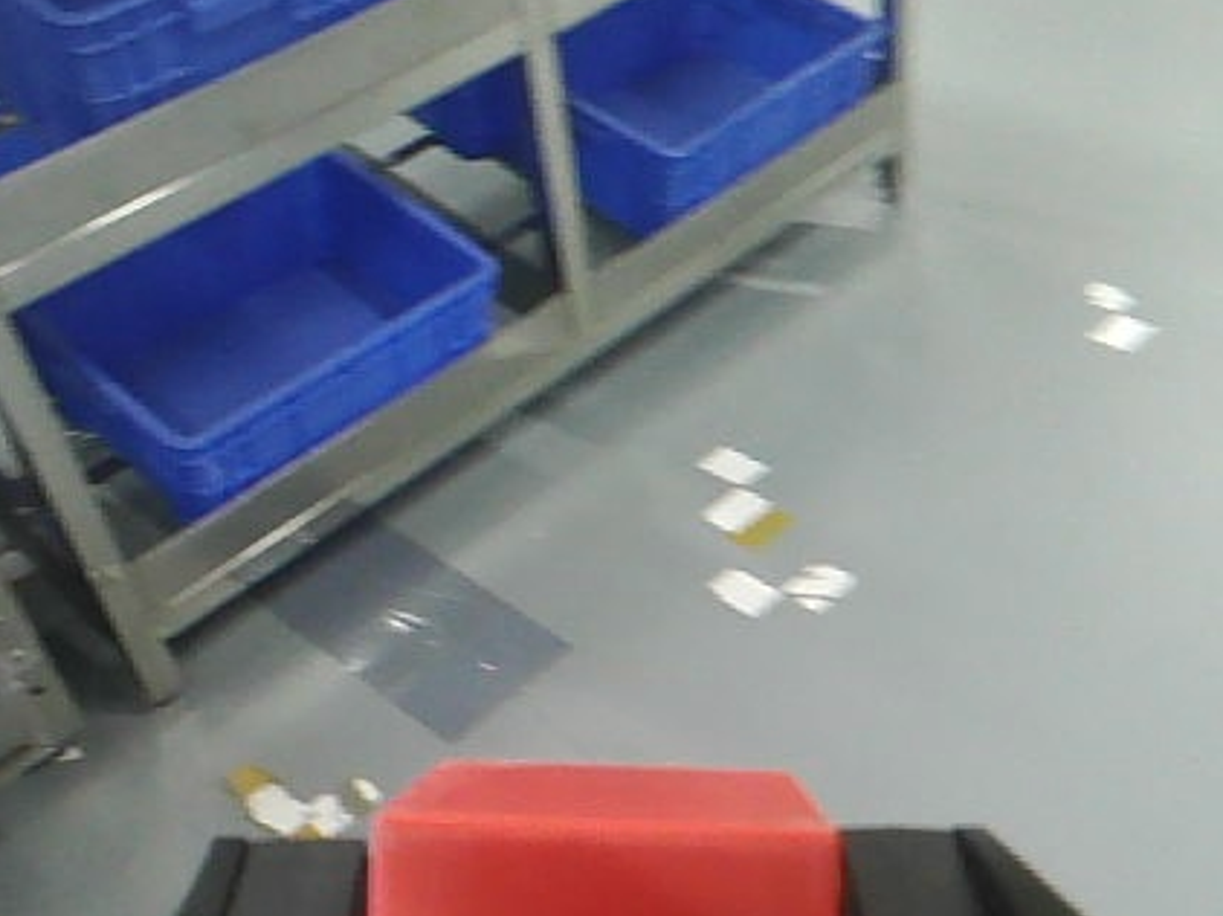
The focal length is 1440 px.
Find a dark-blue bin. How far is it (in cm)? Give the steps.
Pixel: (270, 323)
Opposite edges: (88, 428), (437, 221)
Span in pixels = √((437 - 88)² + (428 - 221)²) = 406 px
Physical span ≈ 43.7 cm
Distance from the camera = focal length · physical span / span in pixels = 1440 · 43.7 / 406 = 155.0 cm
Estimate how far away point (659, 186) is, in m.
1.698
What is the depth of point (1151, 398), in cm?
161.0
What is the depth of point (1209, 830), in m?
1.210
